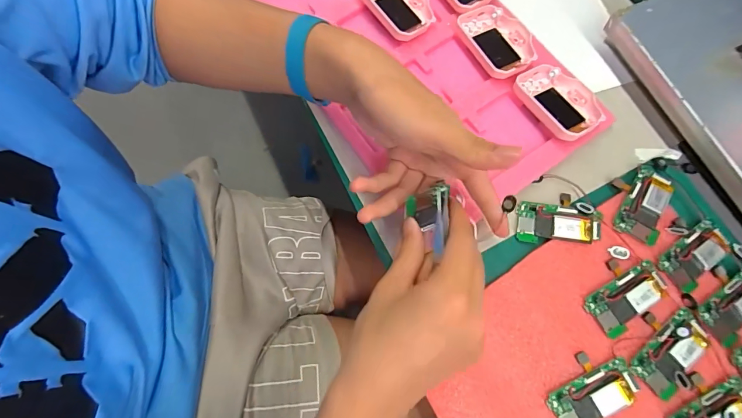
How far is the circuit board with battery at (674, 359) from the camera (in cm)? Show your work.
Edges: (702, 328), (648, 385)
Real size ≈ 6.5 cm
Size in the image = sqrt((702 - 648)^2 + (385 - 328)^2) = 79 px
Focal length ≈ 370 px
Depth = focal length * real size / size in the image = 370 * 6.5 / 79 = 30.4 cm
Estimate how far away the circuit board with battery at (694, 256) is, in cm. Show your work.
Edges: (669, 279), (720, 231)
Real size ≈ 6.2 cm
Size in the image = sqrt((720 - 669)^2 + (279 - 231)^2) = 70 px
Depth = focal length * real size / size in the image = 370 * 6.2 / 70 = 32.8 cm
